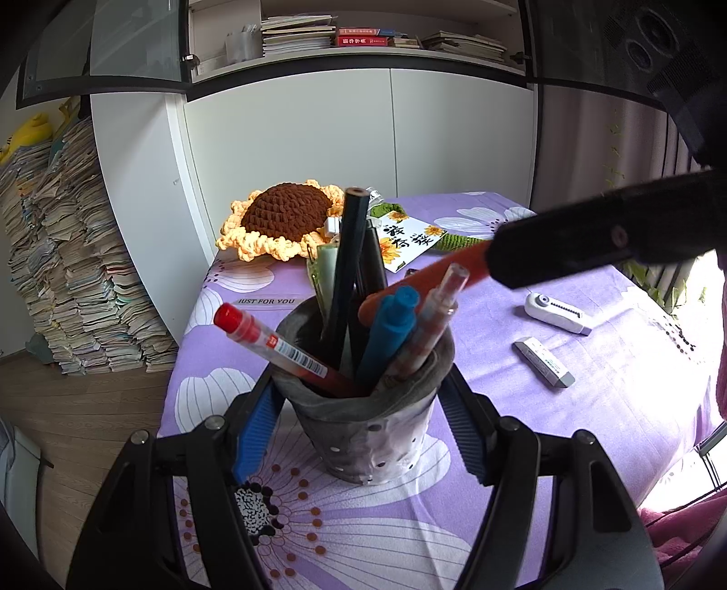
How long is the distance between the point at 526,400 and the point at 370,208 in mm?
311

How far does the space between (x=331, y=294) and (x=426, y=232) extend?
0.841 ft

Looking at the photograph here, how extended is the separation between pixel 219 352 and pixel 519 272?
24.9cm

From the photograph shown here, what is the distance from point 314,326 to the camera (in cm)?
12.0

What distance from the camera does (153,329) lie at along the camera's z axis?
2.515 ft

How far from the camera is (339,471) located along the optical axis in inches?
5.01

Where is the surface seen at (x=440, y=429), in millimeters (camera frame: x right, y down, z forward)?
(50, 88, 166)

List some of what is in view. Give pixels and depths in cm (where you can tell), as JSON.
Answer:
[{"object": "dark pencil", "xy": [349, 253], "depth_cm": 8.2}, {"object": "grey pen cup", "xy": [372, 436], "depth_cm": 9.0}, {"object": "purple flowered tablecloth", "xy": [613, 408]}, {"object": "white correction tape", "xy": [558, 313], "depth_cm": 22.0}, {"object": "eraser", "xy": [542, 356], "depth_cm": 19.0}, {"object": "orange pen", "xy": [435, 272], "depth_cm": 8.2}]

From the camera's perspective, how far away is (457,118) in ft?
2.097

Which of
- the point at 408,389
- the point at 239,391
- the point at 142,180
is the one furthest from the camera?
the point at 142,180

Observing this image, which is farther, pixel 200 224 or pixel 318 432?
pixel 200 224

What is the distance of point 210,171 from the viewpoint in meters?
0.567

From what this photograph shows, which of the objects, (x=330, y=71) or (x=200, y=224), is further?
(x=200, y=224)

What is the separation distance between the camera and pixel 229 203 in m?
0.630

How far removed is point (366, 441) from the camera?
9.1 centimetres

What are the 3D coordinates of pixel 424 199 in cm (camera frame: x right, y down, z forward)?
(11.6, -19.2, 52.3)

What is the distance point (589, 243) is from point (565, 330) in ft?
0.745

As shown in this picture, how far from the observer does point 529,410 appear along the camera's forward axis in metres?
0.165
